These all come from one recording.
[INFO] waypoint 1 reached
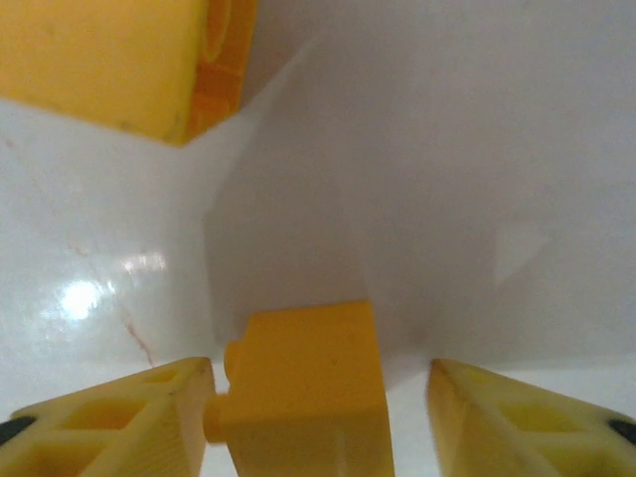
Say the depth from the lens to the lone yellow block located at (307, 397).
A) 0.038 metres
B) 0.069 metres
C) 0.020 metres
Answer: B
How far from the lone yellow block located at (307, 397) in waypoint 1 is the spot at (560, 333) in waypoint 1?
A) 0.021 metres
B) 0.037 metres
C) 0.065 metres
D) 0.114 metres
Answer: C
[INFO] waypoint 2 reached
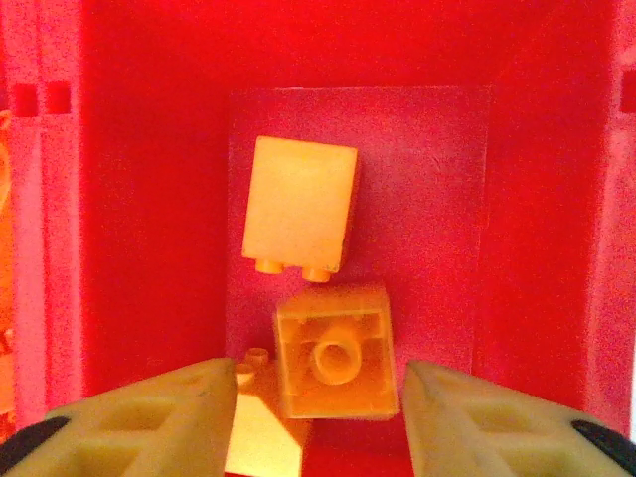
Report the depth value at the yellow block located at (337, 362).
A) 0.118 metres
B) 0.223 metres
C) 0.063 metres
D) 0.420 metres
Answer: A
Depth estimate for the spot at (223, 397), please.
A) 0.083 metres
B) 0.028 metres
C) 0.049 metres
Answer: A
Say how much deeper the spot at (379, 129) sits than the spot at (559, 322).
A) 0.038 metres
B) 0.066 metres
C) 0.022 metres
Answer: B
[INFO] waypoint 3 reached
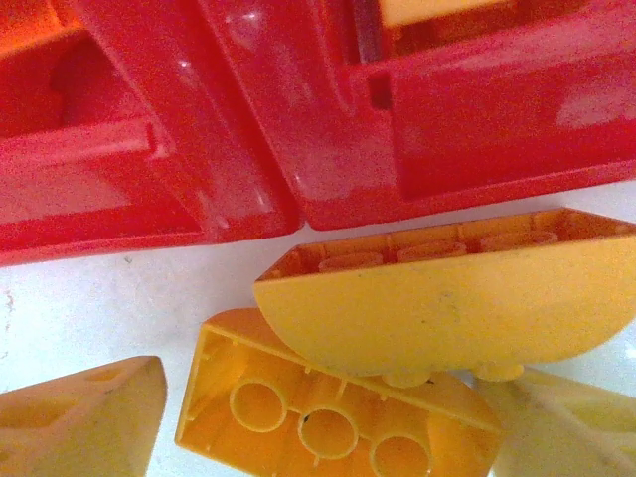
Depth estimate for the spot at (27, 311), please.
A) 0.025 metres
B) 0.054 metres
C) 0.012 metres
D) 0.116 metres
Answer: D
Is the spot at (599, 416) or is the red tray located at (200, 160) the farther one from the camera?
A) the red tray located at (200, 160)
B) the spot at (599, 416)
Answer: B
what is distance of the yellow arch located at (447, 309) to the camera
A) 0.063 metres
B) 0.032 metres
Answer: A
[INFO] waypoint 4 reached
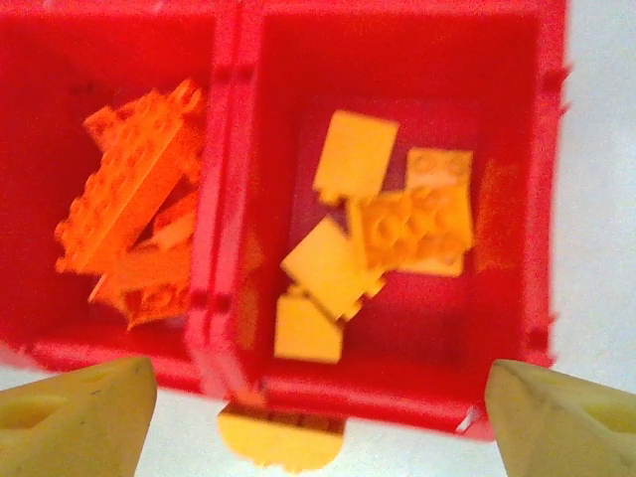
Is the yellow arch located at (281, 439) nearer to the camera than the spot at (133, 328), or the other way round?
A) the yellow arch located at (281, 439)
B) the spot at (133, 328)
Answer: A
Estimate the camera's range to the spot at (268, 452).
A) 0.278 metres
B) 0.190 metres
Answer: B
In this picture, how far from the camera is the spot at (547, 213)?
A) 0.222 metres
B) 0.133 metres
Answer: B
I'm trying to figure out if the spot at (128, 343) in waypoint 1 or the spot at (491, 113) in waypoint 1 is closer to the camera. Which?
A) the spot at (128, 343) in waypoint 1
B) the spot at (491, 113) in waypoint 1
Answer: B
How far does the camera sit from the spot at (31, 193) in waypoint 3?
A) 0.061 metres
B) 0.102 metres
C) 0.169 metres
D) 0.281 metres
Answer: A
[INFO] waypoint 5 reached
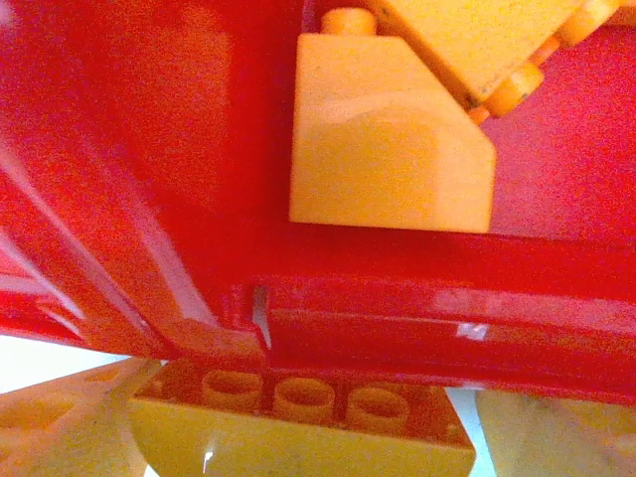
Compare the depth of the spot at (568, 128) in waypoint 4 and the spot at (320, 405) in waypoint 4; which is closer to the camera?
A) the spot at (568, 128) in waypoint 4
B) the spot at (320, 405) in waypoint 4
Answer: B
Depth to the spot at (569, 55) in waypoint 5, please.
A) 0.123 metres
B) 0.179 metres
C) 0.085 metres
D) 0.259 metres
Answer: C
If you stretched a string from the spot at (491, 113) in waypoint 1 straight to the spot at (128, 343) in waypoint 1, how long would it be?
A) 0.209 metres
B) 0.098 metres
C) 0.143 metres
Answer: B
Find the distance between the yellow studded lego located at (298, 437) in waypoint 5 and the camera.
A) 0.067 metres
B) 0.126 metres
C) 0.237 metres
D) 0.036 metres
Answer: A
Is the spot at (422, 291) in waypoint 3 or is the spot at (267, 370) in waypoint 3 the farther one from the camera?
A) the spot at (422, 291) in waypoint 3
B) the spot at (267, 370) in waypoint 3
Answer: B
